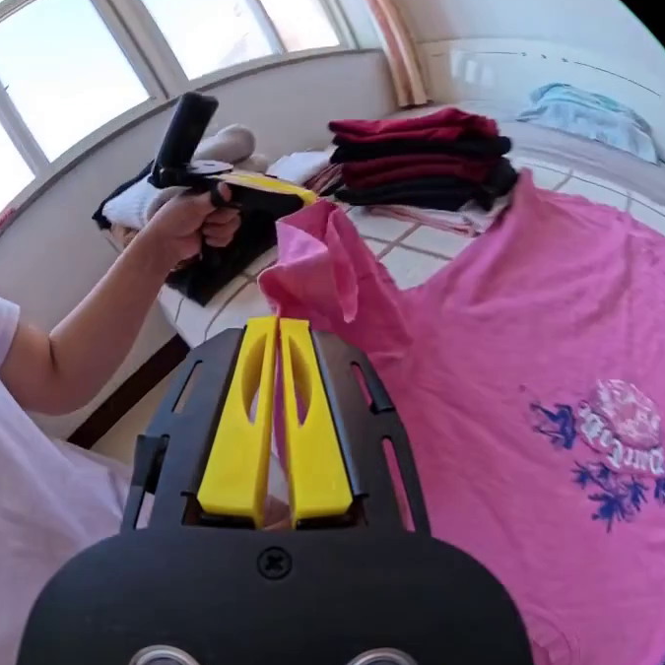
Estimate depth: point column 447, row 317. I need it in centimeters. 31.6 centimeters
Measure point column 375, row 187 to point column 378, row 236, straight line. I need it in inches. 4.4 inches
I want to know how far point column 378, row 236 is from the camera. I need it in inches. 19.8 inches
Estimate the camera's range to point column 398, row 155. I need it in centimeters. 43.9 centimeters
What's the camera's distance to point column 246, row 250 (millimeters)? 537 millimeters
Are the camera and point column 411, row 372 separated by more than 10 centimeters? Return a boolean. true
